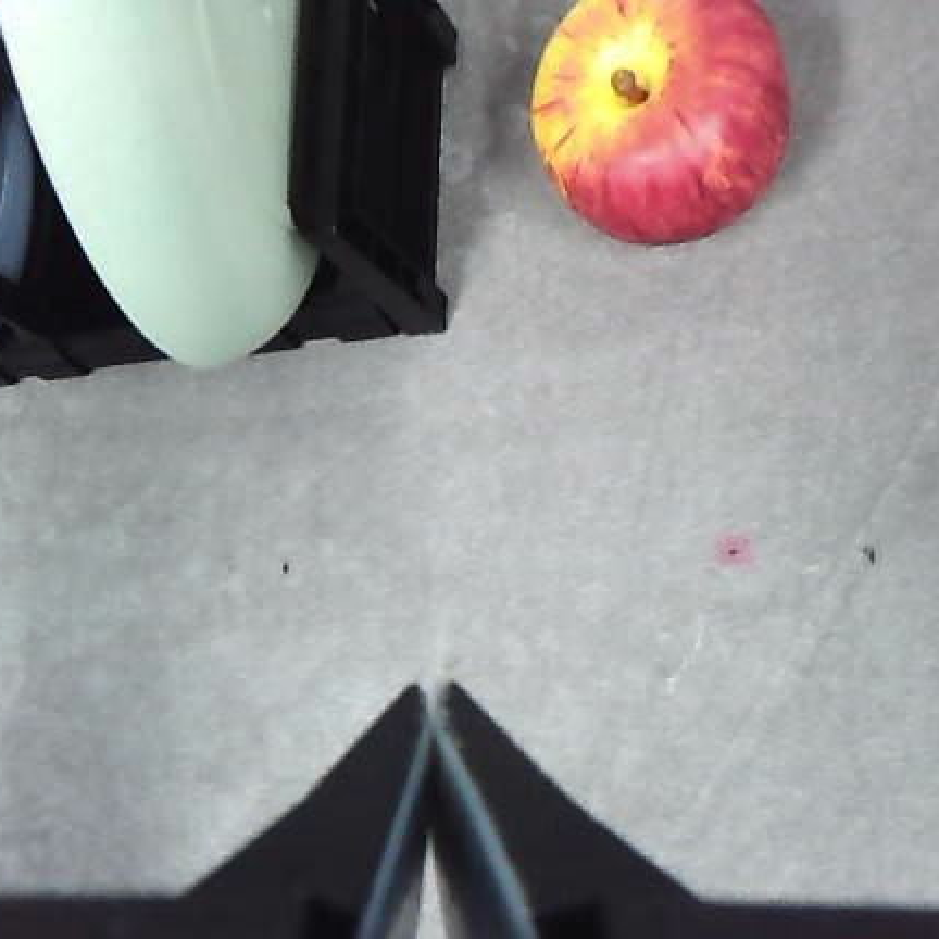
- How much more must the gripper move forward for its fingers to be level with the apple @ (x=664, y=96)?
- approx. 17.4 centimetres
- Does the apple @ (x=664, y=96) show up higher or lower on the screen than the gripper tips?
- higher
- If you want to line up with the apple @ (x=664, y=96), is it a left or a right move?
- right
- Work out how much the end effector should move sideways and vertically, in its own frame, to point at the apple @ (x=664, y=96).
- right by 6.2 centimetres; up by 8.3 centimetres
